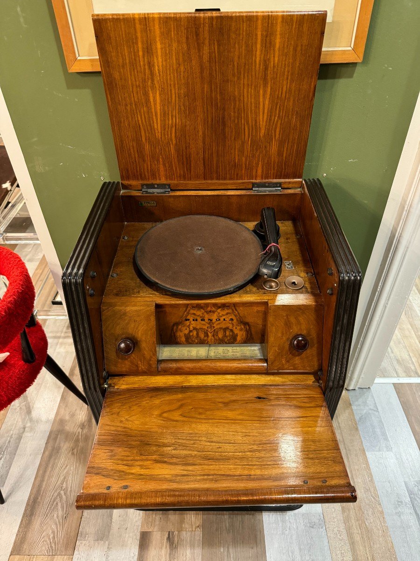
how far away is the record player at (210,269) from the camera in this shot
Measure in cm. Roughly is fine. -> 134 centimeters.
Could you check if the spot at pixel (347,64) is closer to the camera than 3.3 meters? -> Yep.
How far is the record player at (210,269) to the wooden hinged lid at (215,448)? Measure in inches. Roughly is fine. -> 15 inches.
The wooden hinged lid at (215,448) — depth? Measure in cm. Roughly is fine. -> 121 centimeters.
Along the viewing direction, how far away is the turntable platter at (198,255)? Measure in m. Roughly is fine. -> 1.38 meters.
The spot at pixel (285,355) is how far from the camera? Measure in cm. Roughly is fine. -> 134 centimeters.
